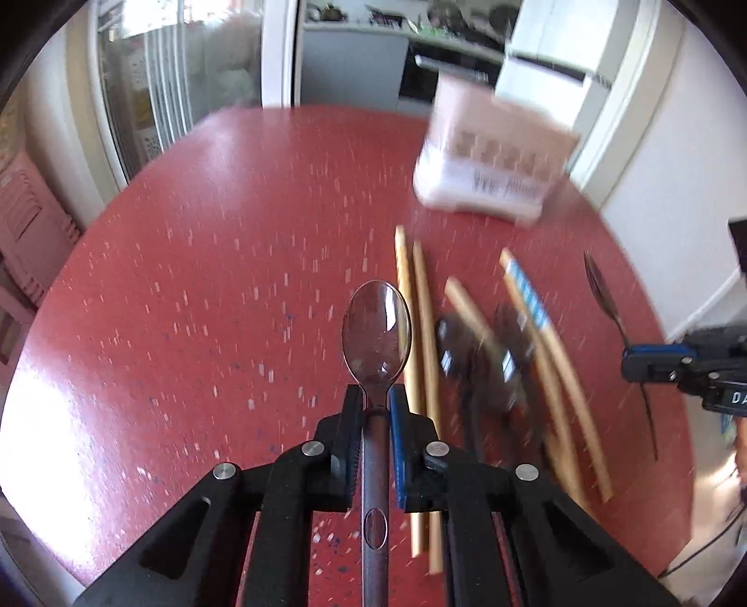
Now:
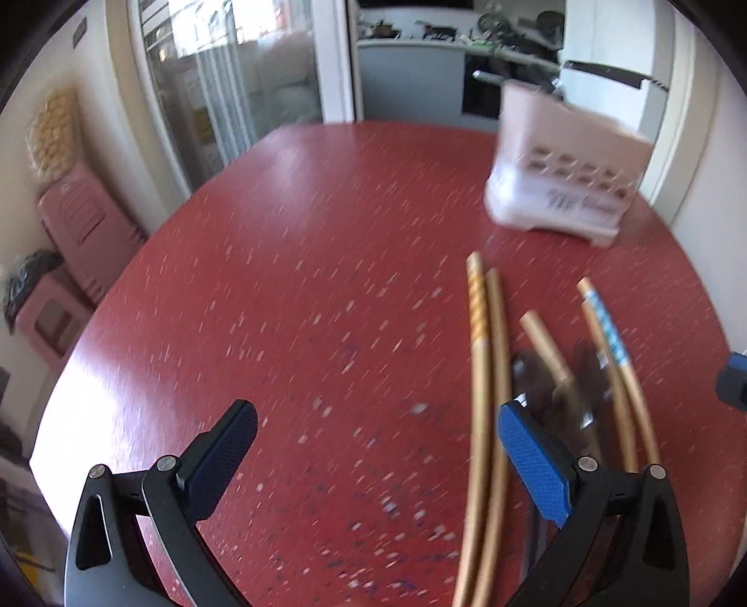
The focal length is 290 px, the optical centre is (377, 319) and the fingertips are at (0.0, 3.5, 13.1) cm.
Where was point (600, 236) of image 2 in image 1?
[523, 214]
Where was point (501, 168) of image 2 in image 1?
[429, 152]
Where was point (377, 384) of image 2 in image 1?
[315, 349]
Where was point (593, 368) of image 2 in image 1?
[513, 330]
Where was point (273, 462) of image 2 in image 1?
[227, 428]
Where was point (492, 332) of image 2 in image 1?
[417, 299]
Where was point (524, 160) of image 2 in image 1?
[451, 146]
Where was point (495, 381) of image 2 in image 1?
[421, 342]
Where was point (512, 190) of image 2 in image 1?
[439, 172]
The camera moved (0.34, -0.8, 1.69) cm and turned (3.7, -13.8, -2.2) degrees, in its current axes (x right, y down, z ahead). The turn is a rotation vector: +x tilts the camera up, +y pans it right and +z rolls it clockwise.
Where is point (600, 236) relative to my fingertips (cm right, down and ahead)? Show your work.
Match in image 1: (523, 214)
Lens distortion: too large to triangulate
Depth ≈ 21.8 cm
Right of the camera ≈ 22.5 cm
Down from the camera ≈ -8.4 cm
From the fingertips = (right, down, depth) − fingertips = (22.5, -8.4, 21.8) − (0.0, 3.5, 13.1) = (22.5, -11.9, 8.7) cm
Would the fingertips close on that exact spot? no
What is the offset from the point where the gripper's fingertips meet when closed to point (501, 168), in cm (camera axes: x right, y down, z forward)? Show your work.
Match in image 1: (429, 152)
Lens distortion: too large to triangulate
Depth ≈ 22.4 cm
Right of the camera ≈ 11.5 cm
Down from the camera ≈ -14.0 cm
From the fingertips = (right, down, depth) − fingertips = (11.5, -14.0, 22.4) − (0.0, 3.5, 13.1) = (11.5, -17.5, 9.3) cm
Would the fingertips close on that exact spot? no
